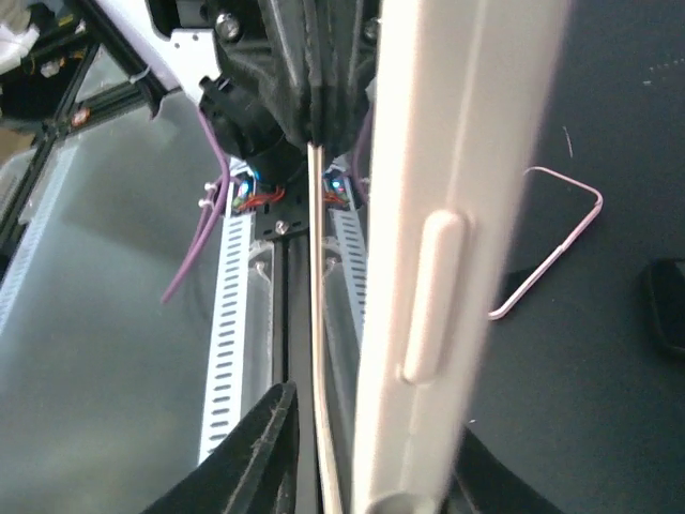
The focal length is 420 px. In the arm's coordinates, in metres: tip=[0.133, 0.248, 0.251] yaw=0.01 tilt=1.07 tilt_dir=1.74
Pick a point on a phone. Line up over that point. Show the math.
Phone: at (560, 203)
Going straight down, the gripper lands at: (452, 493)
Error right in the image ≈ 0.128 m
Error up in the image ≈ 0.224 m
Image right, in the arm's axes = (cos(yaw), sin(yaw)) = (cos(0.01), sin(0.01)) = (1.000, 0.010)
Image up, in the arm's axes = (-sin(yaw), cos(yaw)) = (-0.010, 1.000)
Move = error right · image right + error up · image up = 0.128 · (1.000, 0.010) + 0.224 · (-0.010, 1.000) = (0.126, 0.225) m
New position = tip + move = (0.133, 0.248) + (0.126, 0.225) = (0.259, 0.473) m
Distance to move = √(0.126² + 0.225²) = 0.258 m
Lined up already (within 0.02 m)? 0.258 ≥ 0.02, so no
